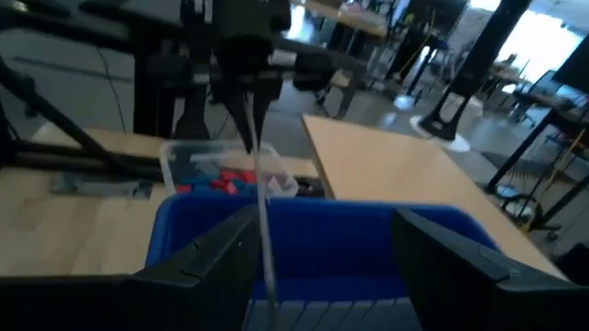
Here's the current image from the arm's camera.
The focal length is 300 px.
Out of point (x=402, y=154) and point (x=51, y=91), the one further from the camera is point (x=51, y=91).
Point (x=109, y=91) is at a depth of 231 cm.
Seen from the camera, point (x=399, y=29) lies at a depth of 385 cm.
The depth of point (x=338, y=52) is 270 cm.
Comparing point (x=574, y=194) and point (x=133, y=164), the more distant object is point (x=574, y=194).
